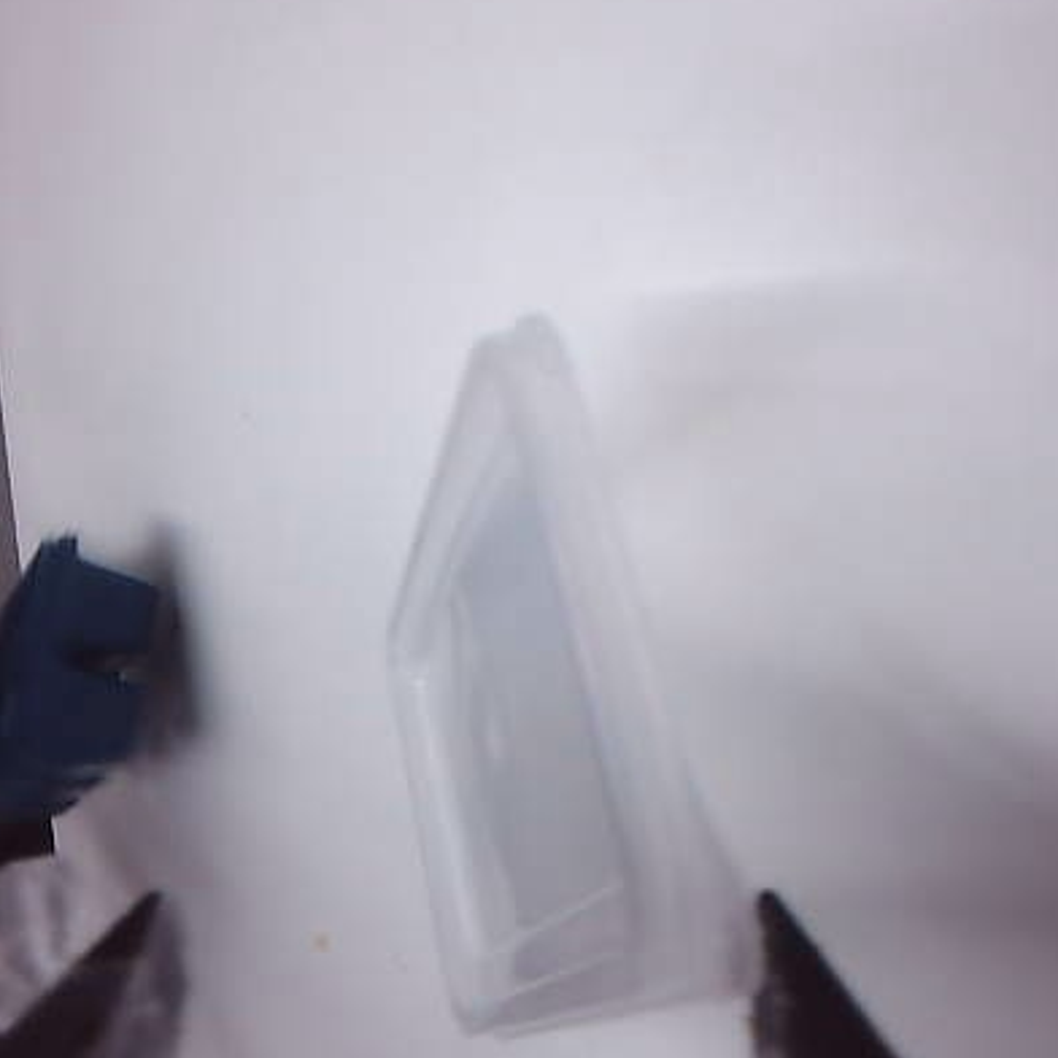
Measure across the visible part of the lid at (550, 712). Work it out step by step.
Real size ≈ 10.5 cm
Opposite edges: (477, 344), (612, 1016)
Size in the image = √((612 − 477)² + (1016 − 344)²) = 685 px
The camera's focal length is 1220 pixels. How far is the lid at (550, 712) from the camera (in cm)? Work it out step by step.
Distance = focal length × real size / size in the image = 1220 × 10.5 / 685 = 18.7 cm
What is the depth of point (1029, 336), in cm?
11.5
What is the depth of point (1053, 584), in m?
0.116
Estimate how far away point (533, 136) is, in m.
0.180
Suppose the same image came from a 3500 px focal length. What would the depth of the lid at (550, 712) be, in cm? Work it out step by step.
Distance = focal length × real size / size in the image = 3500 × 10.5 / 685 = 53.6 cm
